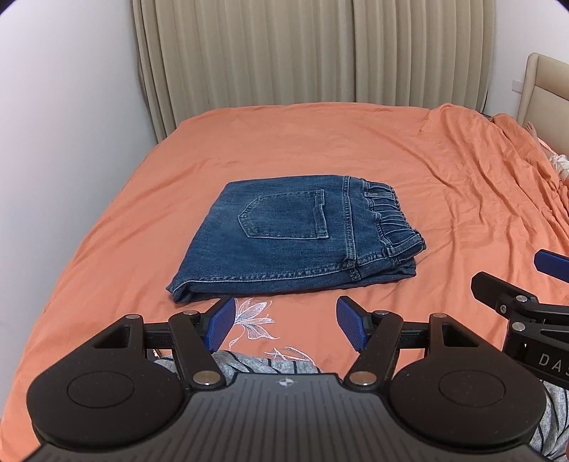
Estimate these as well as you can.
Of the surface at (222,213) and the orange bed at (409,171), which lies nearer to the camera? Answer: surface at (222,213)
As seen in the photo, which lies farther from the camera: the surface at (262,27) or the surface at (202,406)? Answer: surface at (262,27)
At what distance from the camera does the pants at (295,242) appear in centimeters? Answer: 38.5
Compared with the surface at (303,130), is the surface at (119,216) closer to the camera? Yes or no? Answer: yes
